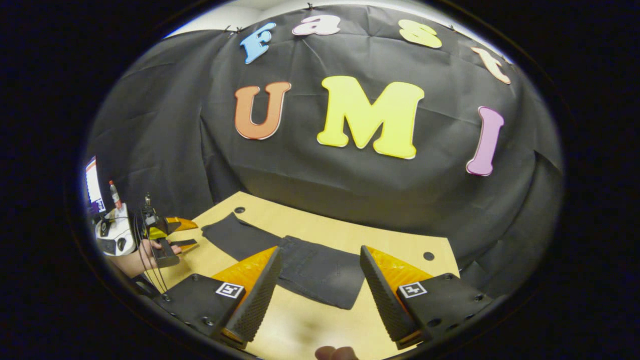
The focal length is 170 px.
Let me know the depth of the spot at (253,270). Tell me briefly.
The camera is 0.093 m from the spot at (253,270).
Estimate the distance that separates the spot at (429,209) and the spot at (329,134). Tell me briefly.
About 0.524 m apart.
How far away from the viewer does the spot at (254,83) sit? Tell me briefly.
Roughly 0.558 m from the viewpoint.
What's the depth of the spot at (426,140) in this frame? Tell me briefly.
It's roughly 0.454 m from the lens.
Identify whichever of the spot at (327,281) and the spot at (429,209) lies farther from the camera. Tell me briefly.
The spot at (429,209) is further.
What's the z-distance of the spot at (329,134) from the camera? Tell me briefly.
About 0.561 m from the camera.
